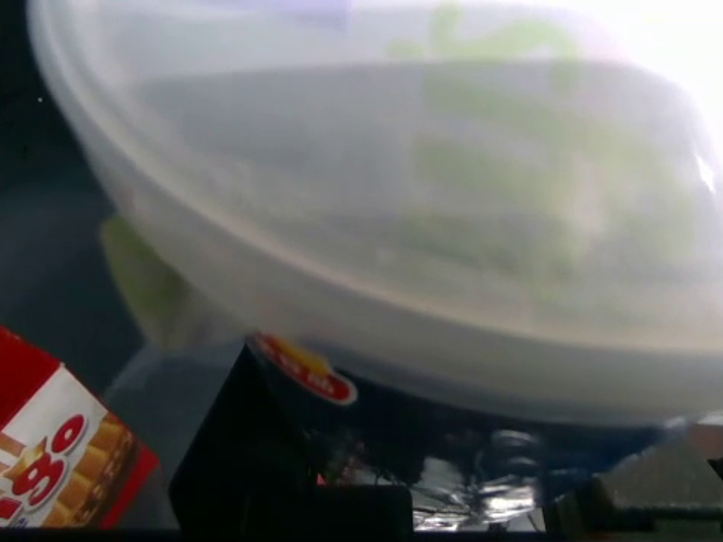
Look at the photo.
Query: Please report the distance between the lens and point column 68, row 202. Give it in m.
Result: about 0.355 m
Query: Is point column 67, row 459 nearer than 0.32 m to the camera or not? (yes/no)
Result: yes
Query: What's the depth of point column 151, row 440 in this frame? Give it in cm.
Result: about 26.8 cm
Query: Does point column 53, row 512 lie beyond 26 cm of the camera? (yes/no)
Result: no
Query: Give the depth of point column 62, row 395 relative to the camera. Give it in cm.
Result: about 17.2 cm
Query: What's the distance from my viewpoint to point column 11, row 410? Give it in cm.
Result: about 15.5 cm
